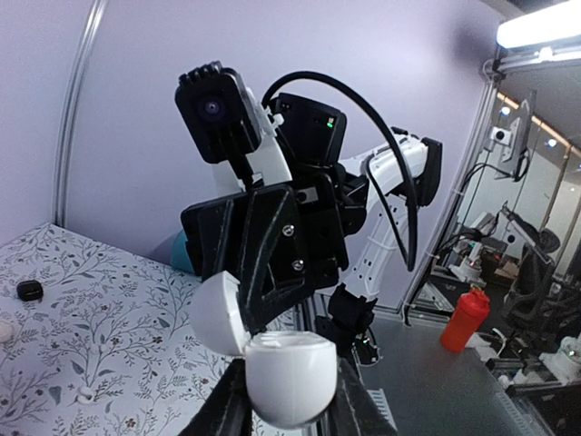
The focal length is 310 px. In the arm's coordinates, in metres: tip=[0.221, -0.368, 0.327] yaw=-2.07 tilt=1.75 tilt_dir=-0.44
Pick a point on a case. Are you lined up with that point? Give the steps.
Case: pixel (290, 363)
Going straight down, the gripper lands at: (288, 370)
Gap right in the picture ≈ -0.004 m
Gap up in the picture ≈ -0.016 m (as if seen from straight overhead; perspective puts the point's pixel above the landing spot)
Picture right, in the arm's axes = (cos(yaw), sin(yaw)) = (cos(-2.07), sin(-2.07)) = (-0.479, -0.878)
Picture up, in the arm's axes = (-sin(yaw), cos(yaw)) = (0.878, -0.479)
Move = gap right × picture right + gap up × picture up = -0.004 × (-0.479, -0.878) + (-0.016) × (0.878, -0.479) = (-0.012, 0.011) m
New position = tip + move = (0.221, -0.368) + (-0.012, 0.011) = (0.209, -0.357) m
Distance to move = √((-0.012)² + 0.011²) = 0.016 m
Lined up (within 0.02 m)? 0.016 < 0.02, so yes
